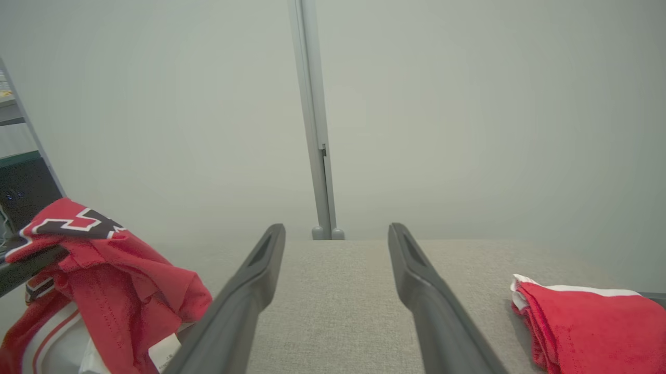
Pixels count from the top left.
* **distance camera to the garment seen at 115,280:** 18.9 centimeters
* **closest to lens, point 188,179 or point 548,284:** point 548,284
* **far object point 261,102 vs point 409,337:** point 261,102
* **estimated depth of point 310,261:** 43.2 centimeters
